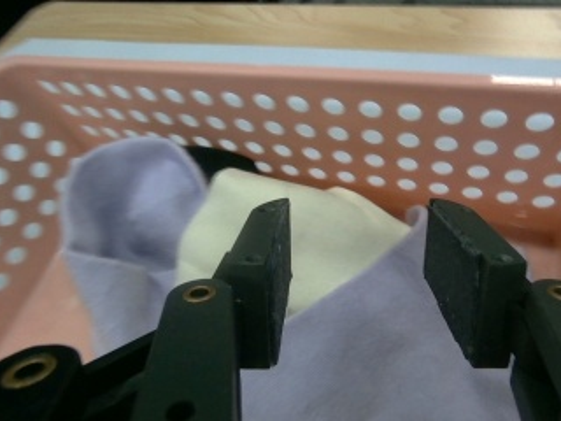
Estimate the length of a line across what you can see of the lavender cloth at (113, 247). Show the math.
Physical span ≈ 7.6 cm
Endpoints: (90, 312), (153, 140)
Apparent span = √((153 − 90)² + (312 − 140)²) = 183 px
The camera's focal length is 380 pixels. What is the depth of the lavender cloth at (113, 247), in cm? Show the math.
Depth = focal length × physical span ÷ apparent span = 380 × 7.6 ÷ 183 = 15.8 cm
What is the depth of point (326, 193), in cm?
15.5
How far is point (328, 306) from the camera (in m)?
0.137
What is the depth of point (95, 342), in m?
0.192
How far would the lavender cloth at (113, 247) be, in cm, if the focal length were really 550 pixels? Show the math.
Depth = focal length × physical span ÷ apparent span = 550 × 7.6 ÷ 183 = 22.8 cm
